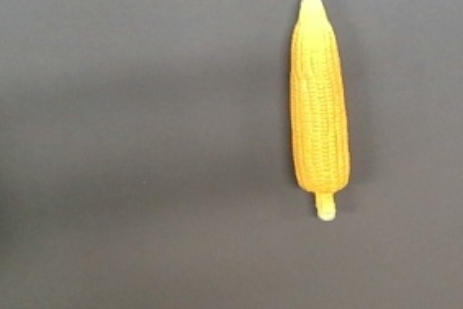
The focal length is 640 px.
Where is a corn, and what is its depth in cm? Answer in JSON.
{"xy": [319, 105], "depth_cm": 54.7}
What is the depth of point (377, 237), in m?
0.613
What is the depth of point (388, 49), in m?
0.580
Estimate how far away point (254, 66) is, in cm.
58.5
